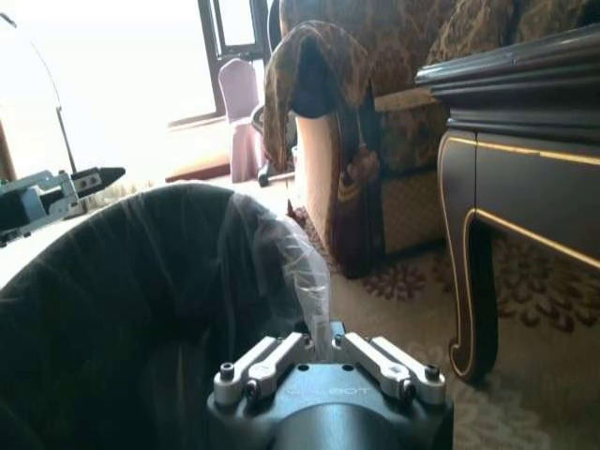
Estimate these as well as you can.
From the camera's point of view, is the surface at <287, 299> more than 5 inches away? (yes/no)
Yes.

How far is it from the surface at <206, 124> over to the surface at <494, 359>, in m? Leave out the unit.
3.235

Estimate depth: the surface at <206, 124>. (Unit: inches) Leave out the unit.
130.6

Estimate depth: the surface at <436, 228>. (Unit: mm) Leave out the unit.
1106

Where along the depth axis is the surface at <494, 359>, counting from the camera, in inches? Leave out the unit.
24.7

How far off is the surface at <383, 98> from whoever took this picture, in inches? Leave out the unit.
39.9

